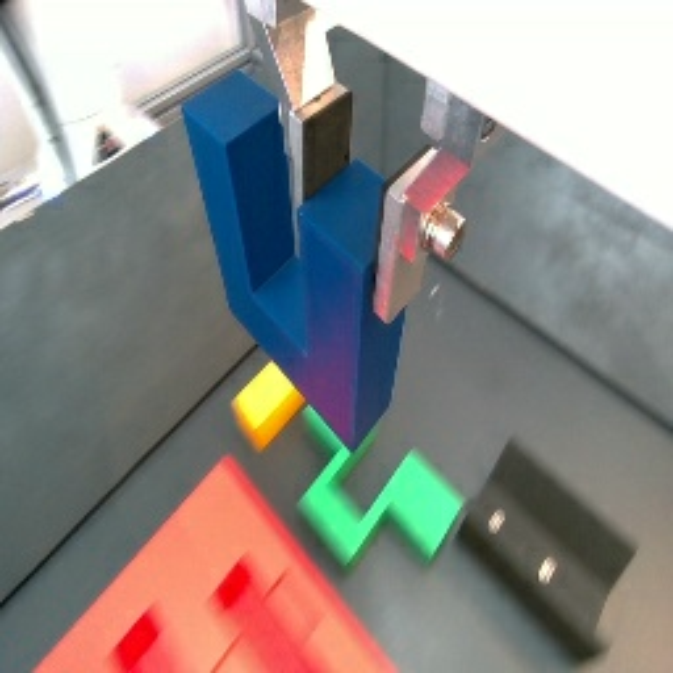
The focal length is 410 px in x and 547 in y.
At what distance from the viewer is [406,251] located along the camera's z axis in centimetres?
11.9

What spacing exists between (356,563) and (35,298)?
34.8 centimetres

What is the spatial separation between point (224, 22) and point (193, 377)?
781 mm

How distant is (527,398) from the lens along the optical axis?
1.519 ft

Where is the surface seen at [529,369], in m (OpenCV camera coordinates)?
(0.236, 0.026, 0.481)

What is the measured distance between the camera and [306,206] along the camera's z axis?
14.5cm

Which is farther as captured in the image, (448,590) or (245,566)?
(448,590)

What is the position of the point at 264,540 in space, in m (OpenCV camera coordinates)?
(-0.053, 0.124, 0.337)

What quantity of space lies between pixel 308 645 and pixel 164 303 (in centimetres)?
28.9

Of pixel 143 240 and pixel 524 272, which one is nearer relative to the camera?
pixel 143 240

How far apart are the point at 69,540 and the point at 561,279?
0.57m

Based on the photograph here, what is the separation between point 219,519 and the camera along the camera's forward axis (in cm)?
34.6

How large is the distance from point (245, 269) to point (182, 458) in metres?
0.28

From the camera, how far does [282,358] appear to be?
216mm

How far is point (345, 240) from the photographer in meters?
0.14

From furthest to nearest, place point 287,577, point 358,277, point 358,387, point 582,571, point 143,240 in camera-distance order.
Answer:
point 143,240 > point 582,571 > point 287,577 > point 358,387 > point 358,277

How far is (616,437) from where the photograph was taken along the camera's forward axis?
0.44 metres

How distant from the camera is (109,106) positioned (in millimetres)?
506

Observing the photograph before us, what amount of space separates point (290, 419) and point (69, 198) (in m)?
0.27

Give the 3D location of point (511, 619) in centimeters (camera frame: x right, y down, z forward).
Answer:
(15.9, 18.2, 35.4)

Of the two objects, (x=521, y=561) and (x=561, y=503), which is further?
(x=561, y=503)

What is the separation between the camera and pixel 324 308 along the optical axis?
0.16 metres

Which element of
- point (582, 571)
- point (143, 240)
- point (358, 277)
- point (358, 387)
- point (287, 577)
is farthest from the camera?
point (143, 240)
